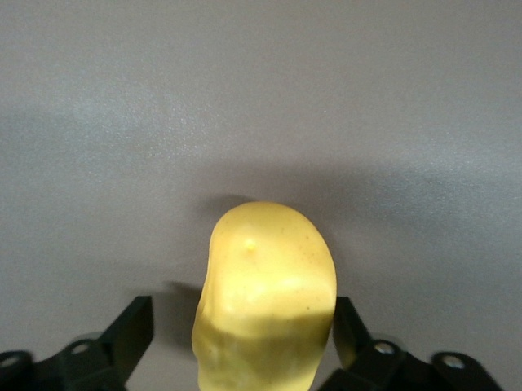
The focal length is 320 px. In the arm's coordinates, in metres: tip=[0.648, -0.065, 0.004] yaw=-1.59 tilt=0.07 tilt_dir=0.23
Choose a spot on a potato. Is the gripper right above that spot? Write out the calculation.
Potato: pixel (266, 301)
Where the gripper would land: (243, 318)
Offset right in the image ≈ 0.013 m
Offset up in the image ≈ 0.024 m
Image right, in the arm's axes = (cos(yaw), sin(yaw)) = (cos(-1.59), sin(-1.59)) = (-0.019, -1.000)
Image up, in the arm's axes = (-sin(yaw), cos(yaw)) = (1.000, -0.019)
Move = offset right * image right + offset up * image up = 0.013 * (-0.019, -1.000) + 0.024 * (1.000, -0.019) = (0.024, -0.013) m
Goal = tip + move = (0.648, -0.065) + (0.024, -0.013) = (0.672, -0.078) m
Distance to move = sqrt(0.024^2 + (-0.013)^2) = 0.027 m
Lined up (within 0.02 m)? 0.027 >= 0.02, so no
